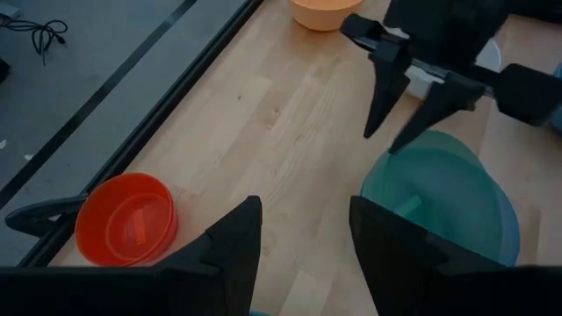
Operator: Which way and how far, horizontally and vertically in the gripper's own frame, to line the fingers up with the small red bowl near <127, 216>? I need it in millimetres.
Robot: Shift 228 mm left and 152 mm down.
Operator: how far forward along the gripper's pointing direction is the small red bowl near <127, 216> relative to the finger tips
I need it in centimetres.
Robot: The small red bowl near <127, 216>: 24.7 cm.
